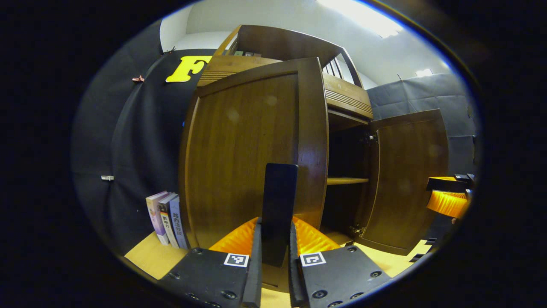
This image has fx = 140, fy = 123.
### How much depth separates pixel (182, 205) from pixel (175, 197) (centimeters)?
The gap is 16.5 cm.

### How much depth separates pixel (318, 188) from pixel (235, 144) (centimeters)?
The gap is 5.0 cm.

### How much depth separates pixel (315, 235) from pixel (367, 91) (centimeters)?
The gap is 95.2 cm.

